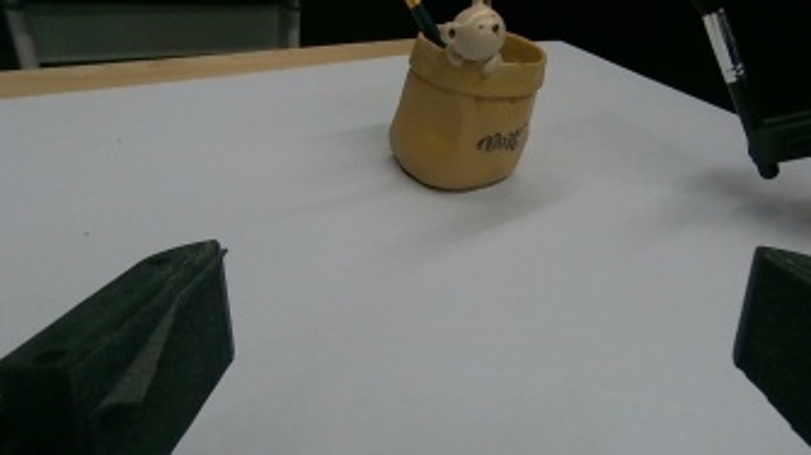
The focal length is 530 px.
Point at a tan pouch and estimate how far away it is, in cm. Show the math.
Position in the image: (458, 129)
Edges: (402, 91), (529, 125)
Span in the image = √((529 - 402)² + (125 - 91)²) = 131 px
True span ≈ 7.6 cm
Distance from the camera = focal length × true span / span in the image = 530 × 7.6 / 131 = 30.7 cm
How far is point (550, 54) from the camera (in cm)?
60.6
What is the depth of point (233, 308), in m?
0.211
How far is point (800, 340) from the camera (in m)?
0.077
